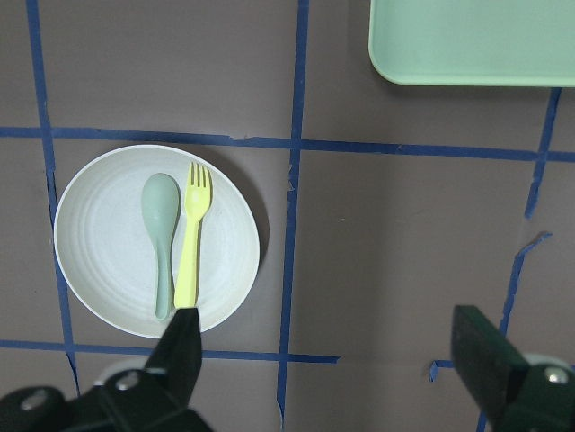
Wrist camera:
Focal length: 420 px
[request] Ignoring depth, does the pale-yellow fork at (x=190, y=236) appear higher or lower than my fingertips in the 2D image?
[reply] higher
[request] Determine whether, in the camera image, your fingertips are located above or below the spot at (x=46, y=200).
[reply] below
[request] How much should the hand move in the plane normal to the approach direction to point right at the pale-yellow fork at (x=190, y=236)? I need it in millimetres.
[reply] 121 millimeters left, then 36 millimeters down
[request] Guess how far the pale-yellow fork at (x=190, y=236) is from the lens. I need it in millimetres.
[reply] around 419 millimeters
